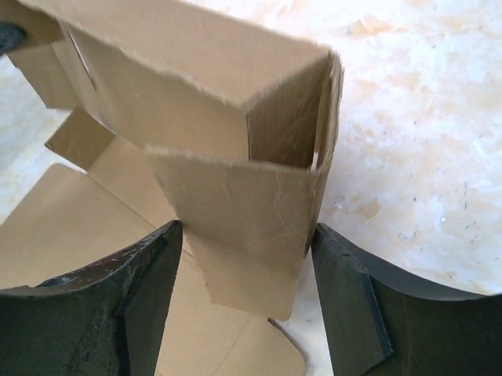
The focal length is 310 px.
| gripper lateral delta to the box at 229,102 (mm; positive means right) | -3 |
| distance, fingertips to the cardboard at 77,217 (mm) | 271 |
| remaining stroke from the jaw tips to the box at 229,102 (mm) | 7 |
